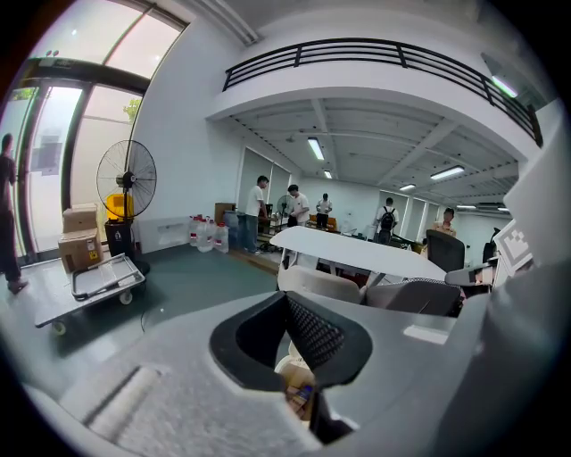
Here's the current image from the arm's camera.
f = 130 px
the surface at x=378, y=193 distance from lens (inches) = 198
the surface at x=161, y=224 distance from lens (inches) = 66
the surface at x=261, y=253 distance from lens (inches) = 119
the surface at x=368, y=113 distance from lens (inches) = 63
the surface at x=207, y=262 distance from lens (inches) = 68
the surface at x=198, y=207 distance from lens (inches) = 94
